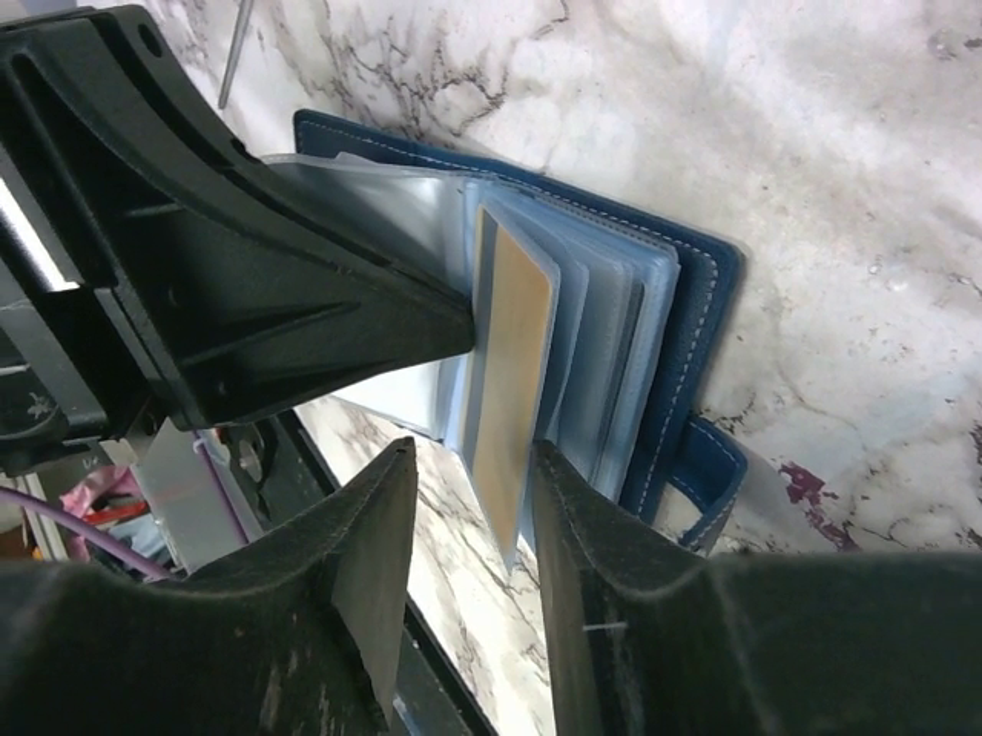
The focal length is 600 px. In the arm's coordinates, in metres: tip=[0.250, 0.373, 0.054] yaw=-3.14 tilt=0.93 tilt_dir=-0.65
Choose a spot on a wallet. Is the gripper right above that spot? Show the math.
Wallet: pixel (602, 299)
Spot straight below the gripper: (513, 433)
Error right in the picture ≈ 0.022 m
Error up in the picture ≈ 0.038 m
Picture right, in the arm's axes = (cos(yaw), sin(yaw)) = (cos(-3.14), sin(-3.14)) = (-1.000, -0.002)
Picture up, in the arm's axes = (-sin(yaw), cos(yaw)) = (0.002, -1.000)
Move = error right · picture right + error up · picture up = 0.022 · (-1.000, -0.002) + 0.038 · (0.002, -1.000) = (-0.022, -0.038) m
Target = tip + move = (0.250, 0.373) + (-0.022, -0.038) = (0.228, 0.335) m
Distance to move = √((-0.022)² + (-0.038)²) = 0.044 m
Lined up (within 0.02 m)? 0.044 ≥ 0.02, so no
